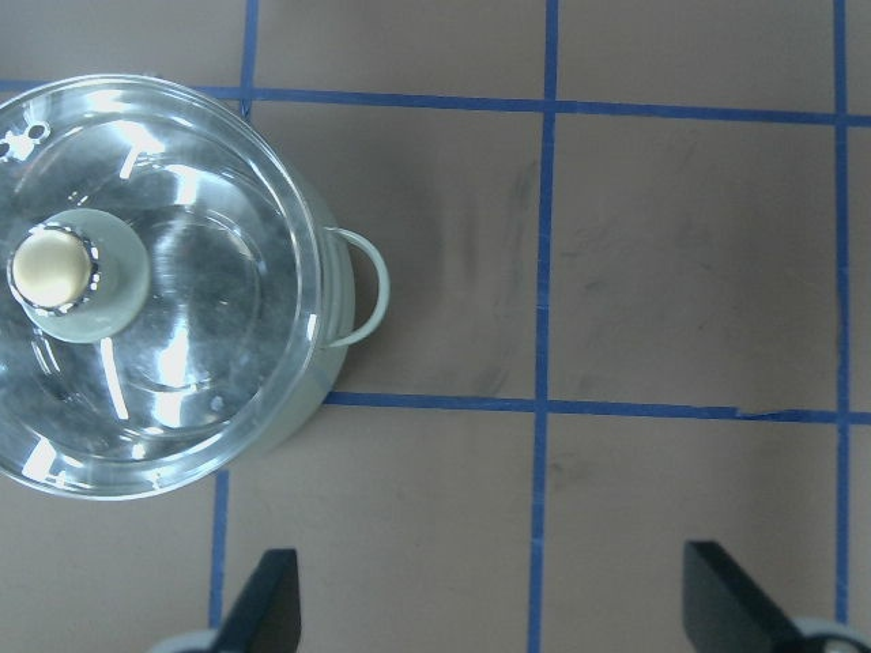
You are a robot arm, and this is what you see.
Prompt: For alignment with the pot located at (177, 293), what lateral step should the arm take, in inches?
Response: 7.2 in to the left

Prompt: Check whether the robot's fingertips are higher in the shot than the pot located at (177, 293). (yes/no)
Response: no

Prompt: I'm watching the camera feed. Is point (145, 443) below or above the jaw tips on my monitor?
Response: above

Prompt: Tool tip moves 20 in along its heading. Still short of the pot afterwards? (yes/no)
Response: no

